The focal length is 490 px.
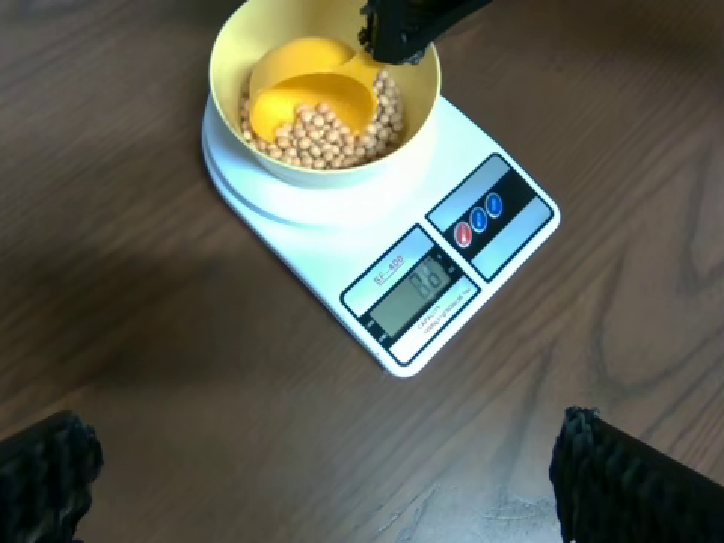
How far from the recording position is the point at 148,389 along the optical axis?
0.270 metres

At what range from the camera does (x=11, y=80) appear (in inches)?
12.64

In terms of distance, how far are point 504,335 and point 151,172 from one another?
0.247m

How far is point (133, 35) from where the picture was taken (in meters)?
0.343

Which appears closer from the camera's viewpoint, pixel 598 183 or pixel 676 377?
pixel 676 377

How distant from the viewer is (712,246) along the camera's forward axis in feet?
1.112

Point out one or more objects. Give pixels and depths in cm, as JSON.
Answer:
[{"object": "display", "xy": [414, 294], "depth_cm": 28.7}, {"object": "bowl", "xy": [231, 73], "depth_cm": 26.4}]

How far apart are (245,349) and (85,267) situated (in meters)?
0.111

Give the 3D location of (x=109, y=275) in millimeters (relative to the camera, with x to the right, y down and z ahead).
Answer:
(-154, 2, 287)

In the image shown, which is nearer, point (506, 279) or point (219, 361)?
point (219, 361)

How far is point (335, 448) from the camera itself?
27.2 centimetres

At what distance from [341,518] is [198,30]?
1.112 ft

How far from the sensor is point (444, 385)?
0.290 metres

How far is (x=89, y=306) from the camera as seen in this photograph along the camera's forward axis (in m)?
0.280

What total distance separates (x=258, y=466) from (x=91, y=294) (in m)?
0.142

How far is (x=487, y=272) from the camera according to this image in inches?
11.77

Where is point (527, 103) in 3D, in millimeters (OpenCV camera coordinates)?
(118, -121, 359)
